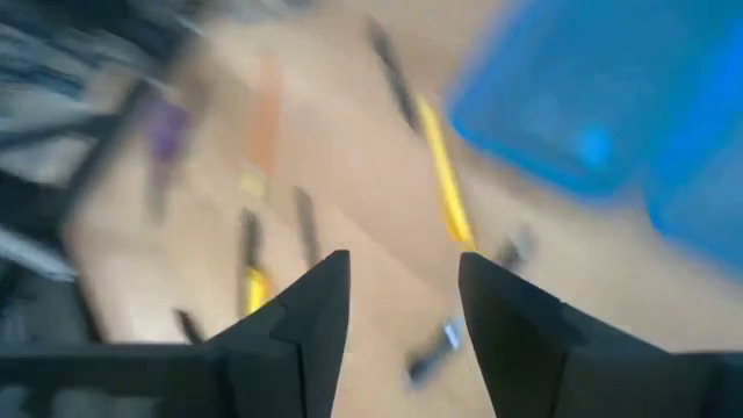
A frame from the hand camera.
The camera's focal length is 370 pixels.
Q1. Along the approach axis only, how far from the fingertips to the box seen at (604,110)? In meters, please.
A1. 0.174 m

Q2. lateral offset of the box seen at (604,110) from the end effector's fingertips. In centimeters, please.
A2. 15.5 cm to the right

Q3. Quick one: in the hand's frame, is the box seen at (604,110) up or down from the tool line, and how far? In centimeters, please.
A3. 2.8 cm up

